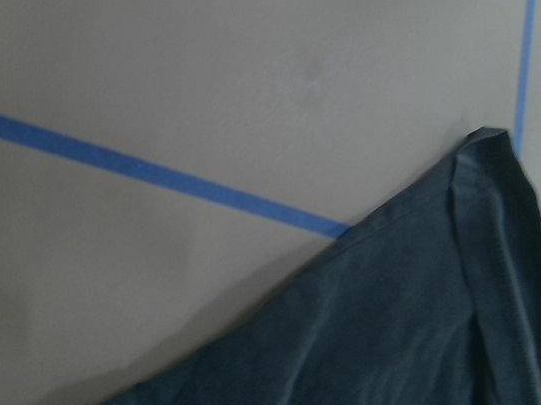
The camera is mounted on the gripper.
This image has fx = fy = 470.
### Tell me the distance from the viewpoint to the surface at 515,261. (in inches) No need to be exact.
Its depth is about 13 in.

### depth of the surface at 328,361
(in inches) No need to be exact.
Estimated at 10 in.

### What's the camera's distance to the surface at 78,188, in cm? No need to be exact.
That's 20 cm.

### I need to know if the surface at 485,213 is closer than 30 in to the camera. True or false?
true

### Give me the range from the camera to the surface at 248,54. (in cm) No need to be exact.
The camera is 25 cm from the surface at 248,54.

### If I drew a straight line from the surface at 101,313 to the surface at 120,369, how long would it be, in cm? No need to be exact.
roughly 3 cm

